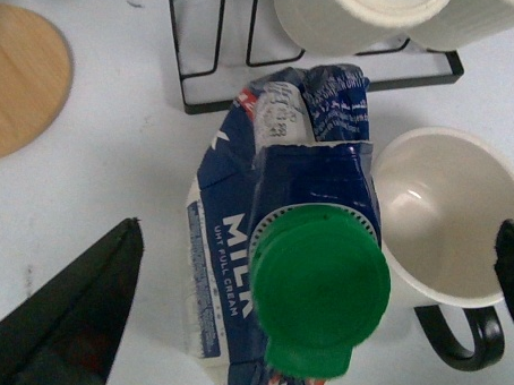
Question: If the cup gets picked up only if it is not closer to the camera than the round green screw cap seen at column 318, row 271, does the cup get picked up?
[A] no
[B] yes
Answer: [B]

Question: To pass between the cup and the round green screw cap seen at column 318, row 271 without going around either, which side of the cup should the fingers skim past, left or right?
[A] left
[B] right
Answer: [A]

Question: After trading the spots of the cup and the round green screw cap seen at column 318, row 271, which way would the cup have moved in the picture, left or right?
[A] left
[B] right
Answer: [A]

